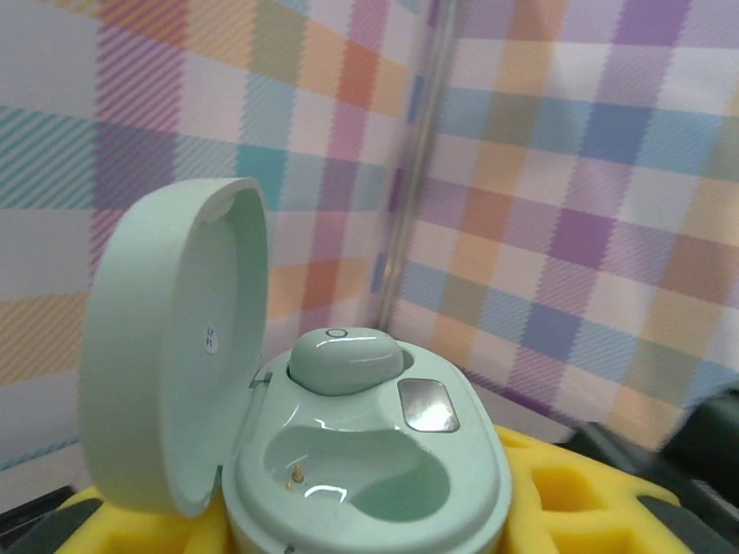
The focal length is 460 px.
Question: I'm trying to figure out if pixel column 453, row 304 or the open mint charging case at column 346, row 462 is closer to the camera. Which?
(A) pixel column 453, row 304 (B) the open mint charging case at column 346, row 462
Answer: B

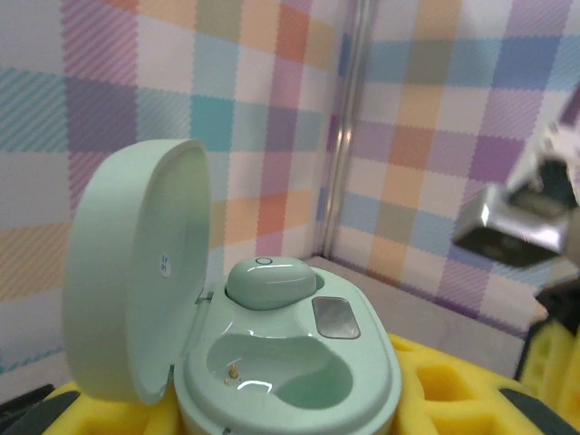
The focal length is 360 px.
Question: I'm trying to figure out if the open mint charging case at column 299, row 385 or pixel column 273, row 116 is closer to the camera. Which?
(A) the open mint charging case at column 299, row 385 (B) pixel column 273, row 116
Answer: A

